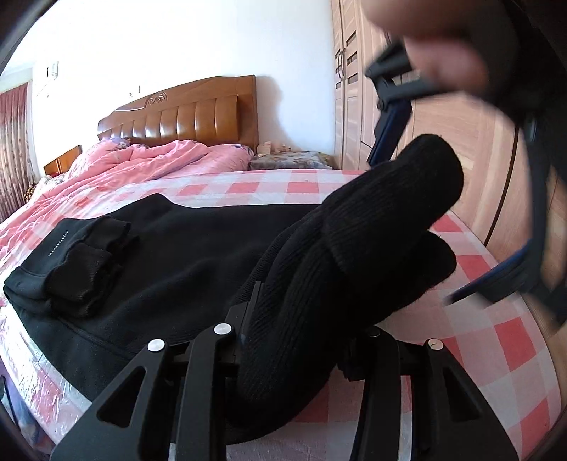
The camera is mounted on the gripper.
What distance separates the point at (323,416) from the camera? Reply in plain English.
It's roughly 0.097 m from the lens.

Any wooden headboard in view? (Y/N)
Y

